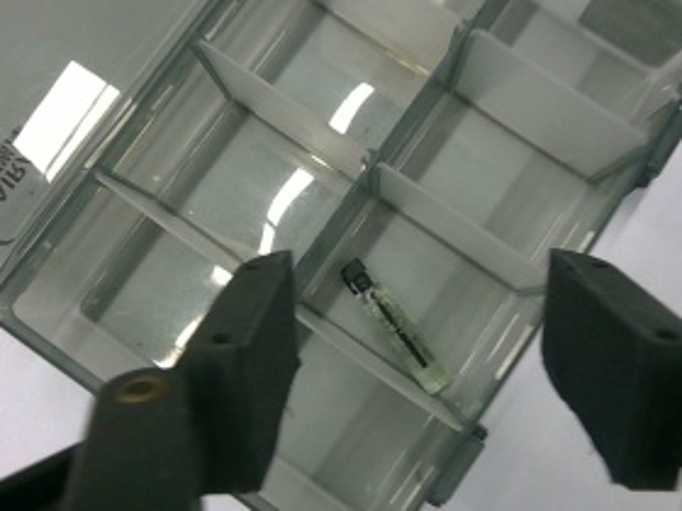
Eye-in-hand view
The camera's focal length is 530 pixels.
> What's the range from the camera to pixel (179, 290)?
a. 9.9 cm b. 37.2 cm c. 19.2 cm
c. 19.2 cm
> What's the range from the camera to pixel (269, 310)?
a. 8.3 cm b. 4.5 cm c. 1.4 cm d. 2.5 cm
a. 8.3 cm
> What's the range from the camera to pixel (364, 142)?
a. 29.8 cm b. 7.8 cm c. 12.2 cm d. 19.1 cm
d. 19.1 cm
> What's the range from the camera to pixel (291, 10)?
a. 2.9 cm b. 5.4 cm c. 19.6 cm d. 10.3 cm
c. 19.6 cm
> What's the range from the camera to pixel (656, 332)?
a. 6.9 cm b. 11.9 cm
a. 6.9 cm
